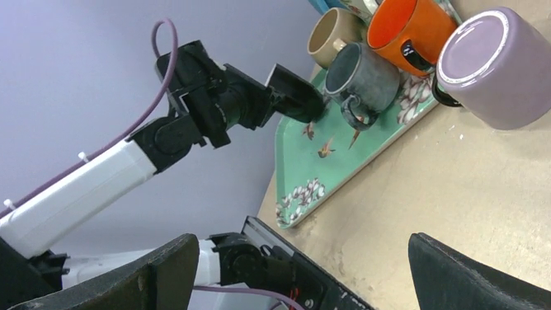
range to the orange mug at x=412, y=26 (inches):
16.3
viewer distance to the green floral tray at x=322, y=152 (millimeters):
661
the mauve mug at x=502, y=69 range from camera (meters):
0.301
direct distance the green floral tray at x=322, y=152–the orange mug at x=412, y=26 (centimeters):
28.6
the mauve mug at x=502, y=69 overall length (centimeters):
11.5
